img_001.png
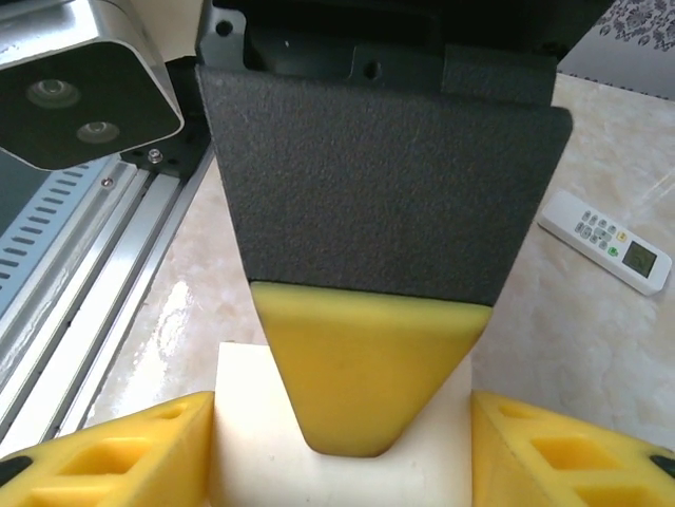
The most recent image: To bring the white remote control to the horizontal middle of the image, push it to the left.
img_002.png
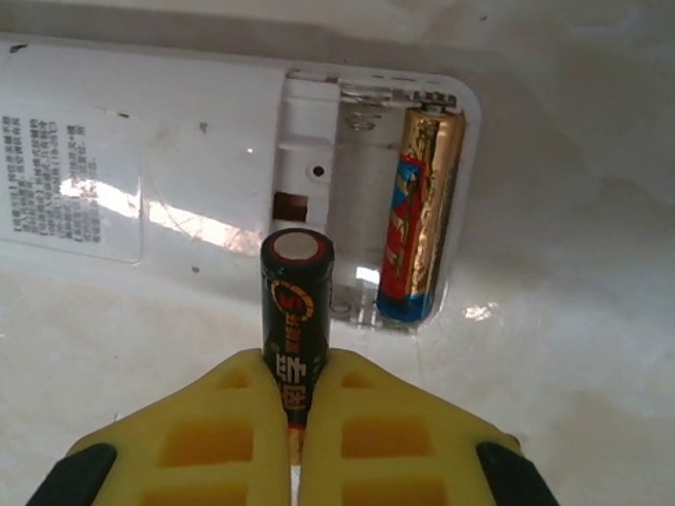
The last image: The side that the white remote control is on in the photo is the left.
